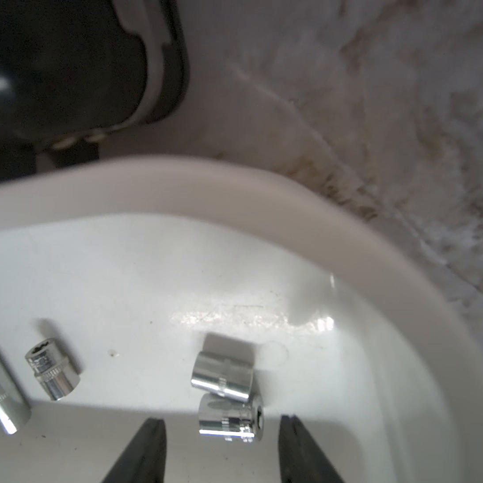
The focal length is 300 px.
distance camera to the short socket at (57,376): 15 cm
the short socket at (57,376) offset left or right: Left by 8 cm
